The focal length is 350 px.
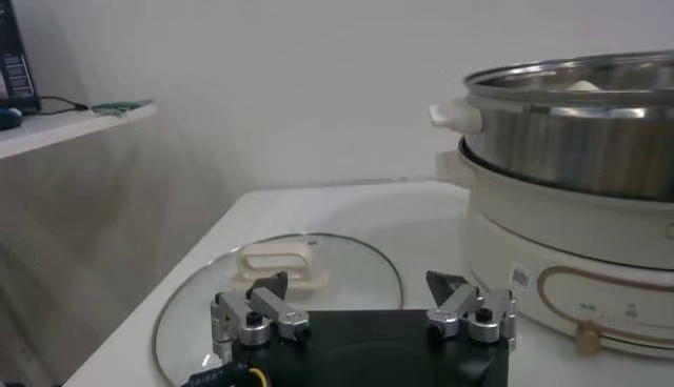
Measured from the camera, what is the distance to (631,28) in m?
0.555

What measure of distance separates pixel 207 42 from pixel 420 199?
0.490 metres

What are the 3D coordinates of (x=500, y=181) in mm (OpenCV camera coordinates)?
(140, -13, 300)

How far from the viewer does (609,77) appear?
0.407 meters

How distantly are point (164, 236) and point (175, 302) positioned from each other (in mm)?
473

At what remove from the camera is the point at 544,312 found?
304mm

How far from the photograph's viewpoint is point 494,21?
1.883ft

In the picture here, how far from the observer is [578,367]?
0.286m

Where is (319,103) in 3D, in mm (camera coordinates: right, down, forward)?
(-40, -179, 664)

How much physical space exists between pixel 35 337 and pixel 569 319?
1.367 metres

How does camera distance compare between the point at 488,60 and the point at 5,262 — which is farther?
the point at 5,262

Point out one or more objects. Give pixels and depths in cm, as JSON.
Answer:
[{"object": "cover", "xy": [348, 279], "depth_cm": 42.1}]

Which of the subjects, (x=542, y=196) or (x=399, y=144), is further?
(x=399, y=144)

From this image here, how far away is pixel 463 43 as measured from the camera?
59.4 centimetres

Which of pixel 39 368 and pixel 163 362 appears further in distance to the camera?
pixel 39 368

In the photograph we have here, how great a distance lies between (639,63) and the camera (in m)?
0.395

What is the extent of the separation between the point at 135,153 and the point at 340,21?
0.517 meters

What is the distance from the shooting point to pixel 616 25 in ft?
1.821
